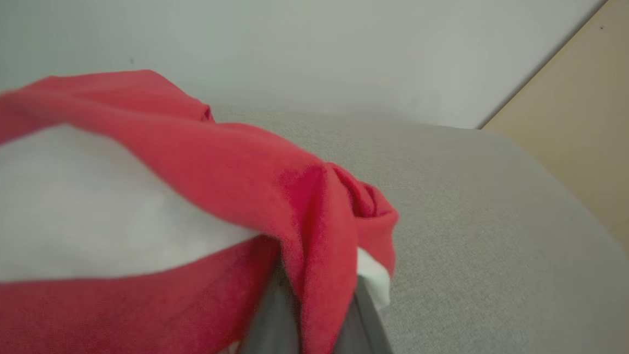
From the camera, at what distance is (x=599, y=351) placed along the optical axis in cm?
20.0

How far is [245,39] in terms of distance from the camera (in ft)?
1.57

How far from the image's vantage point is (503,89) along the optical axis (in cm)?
81.3

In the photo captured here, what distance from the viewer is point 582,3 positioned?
0.61 metres

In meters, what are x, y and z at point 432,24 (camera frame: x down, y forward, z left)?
(-0.323, 0.577, -0.250)

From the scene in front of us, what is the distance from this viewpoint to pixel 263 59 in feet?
1.69

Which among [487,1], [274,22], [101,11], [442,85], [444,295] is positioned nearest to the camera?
[444,295]

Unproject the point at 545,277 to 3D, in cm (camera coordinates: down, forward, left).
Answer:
(9.6, 23.8, -22.3)

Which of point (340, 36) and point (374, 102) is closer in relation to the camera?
point (340, 36)

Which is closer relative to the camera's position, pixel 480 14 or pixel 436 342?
pixel 436 342

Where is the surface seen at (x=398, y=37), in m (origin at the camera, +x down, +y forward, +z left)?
(-0.293, 0.576, -0.176)

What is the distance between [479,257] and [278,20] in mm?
468

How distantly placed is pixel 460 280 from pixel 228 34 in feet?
1.60

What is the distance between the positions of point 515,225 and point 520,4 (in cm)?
59.8

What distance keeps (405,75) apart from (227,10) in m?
0.42

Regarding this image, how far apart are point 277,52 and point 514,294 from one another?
1.678 ft

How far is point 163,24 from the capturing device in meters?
0.42

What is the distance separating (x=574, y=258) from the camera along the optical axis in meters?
0.28

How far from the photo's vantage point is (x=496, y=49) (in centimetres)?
68.8

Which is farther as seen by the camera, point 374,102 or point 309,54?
point 374,102

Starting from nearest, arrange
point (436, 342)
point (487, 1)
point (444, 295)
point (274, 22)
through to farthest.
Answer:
point (436, 342) < point (444, 295) < point (274, 22) < point (487, 1)

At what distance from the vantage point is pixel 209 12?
1.408 feet

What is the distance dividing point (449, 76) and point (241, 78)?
1.761ft
